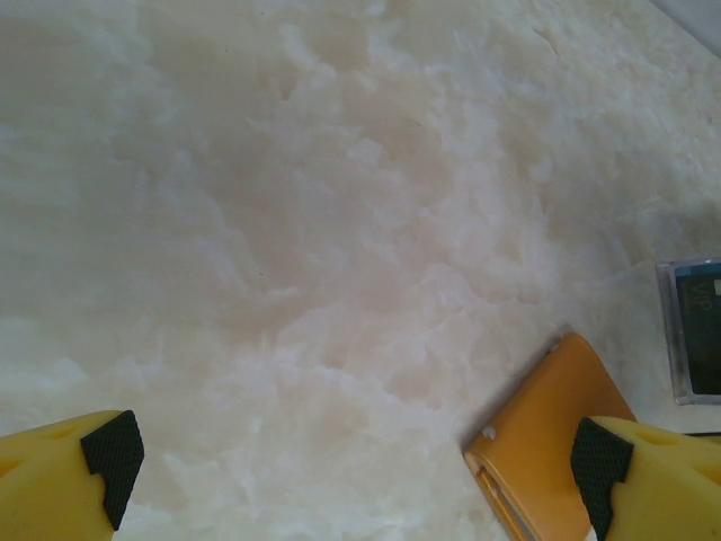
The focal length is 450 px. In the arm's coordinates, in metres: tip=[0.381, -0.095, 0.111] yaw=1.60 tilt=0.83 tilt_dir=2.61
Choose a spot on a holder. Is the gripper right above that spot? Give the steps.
Holder: pixel (548, 423)
Going straight down, the gripper lands at: (234, 406)
Error right in the image ≈ 0.161 m
Error up in the image ≈ -0.013 m
Image right, in the arm's axes = (cos(yaw), sin(yaw)) = (cos(1.60), sin(1.60)) = (-0.029, 1.000)
Image up, in the arm's axes = (-sin(yaw), cos(yaw)) = (-1.000, -0.029)
Move = error right × image right + error up × image up = 0.161 × (-0.029, 1.000) + (-0.013) × (-1.000, -0.029) = (0.008, 0.161) m
Goal = tip + move = (0.381, -0.095) + (0.008, 0.161) = (0.389, 0.066) m
Length of the move = √(0.008² + 0.161²) = 0.161 m
Lined up (within 0.02 m)? 0.161 ≥ 0.02, so no
